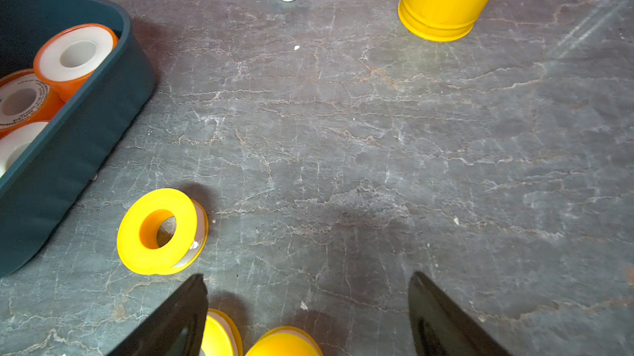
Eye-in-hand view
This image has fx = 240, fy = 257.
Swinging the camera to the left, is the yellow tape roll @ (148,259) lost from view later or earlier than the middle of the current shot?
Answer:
later
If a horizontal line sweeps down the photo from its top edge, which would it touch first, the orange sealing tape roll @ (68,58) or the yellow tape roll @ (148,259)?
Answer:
the orange sealing tape roll
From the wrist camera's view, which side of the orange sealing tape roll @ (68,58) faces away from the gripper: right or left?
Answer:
left
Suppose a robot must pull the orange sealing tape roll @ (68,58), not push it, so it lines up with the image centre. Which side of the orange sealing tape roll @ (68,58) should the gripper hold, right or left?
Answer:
right
